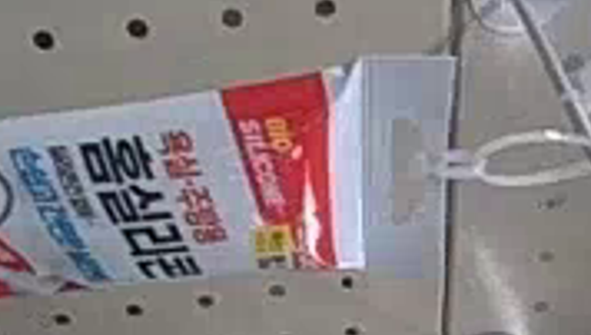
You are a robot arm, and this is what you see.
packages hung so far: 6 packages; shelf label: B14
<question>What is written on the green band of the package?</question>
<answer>The band is red, not green; it reads "Bio Silicone".</answer>
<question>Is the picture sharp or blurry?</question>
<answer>Blurry and low in resolution.</answer>
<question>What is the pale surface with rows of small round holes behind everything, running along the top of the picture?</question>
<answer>It is a pegboard panel.</answer>
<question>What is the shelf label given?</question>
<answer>B14</answer>
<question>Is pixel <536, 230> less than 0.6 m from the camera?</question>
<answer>Yes.</answer>
